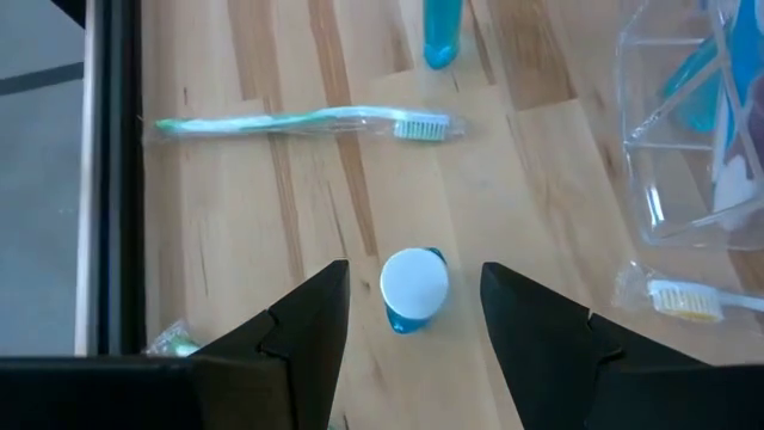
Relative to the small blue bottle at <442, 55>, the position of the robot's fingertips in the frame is lower.
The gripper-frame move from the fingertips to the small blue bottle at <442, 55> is 2.4cm to the right, 6.8cm up and 15.7cm forward.
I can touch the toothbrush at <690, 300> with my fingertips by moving 14.2cm to the right, 4.8cm down and 6.8cm forward.
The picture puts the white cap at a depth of 12.5cm.
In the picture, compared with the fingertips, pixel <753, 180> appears higher.
